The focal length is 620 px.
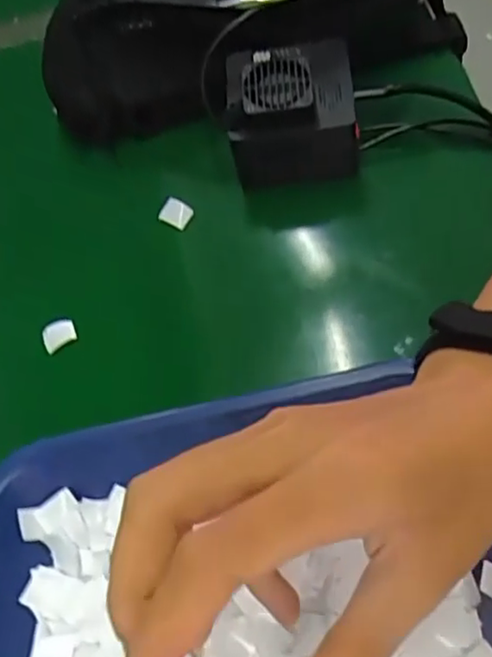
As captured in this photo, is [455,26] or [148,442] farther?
[455,26]

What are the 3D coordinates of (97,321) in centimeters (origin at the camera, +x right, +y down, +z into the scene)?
(-15.5, -0.6, 67.1)

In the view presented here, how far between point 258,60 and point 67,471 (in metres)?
0.266

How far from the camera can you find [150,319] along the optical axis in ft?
2.172

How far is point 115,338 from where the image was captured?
2.234 ft

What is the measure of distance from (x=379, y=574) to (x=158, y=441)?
16.7 centimetres

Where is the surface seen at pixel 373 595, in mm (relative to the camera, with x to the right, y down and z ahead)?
(37, 78, 174)

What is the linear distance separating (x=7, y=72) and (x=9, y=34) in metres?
0.032

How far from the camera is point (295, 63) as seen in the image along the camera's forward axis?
37.3 cm

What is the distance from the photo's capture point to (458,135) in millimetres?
391

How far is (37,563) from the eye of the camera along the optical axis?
0.309 metres

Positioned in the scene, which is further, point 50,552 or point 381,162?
point 381,162

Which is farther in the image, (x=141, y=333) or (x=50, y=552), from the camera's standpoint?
(x=141, y=333)

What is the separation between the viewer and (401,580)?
6.83 inches

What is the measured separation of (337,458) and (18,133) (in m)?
0.469

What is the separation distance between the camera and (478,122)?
390 mm

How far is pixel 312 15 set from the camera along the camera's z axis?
0.400 m

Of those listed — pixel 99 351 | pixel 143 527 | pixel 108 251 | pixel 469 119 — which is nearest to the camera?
pixel 143 527

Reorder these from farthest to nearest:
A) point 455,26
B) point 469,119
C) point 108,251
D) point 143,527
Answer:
point 108,251 > point 455,26 > point 469,119 > point 143,527

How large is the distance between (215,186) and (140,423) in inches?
10.03

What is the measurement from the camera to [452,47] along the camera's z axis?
0.436 meters

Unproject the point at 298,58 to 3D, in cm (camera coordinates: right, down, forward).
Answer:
(3.2, -16.3, 38.0)

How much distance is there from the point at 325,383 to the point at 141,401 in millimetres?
450
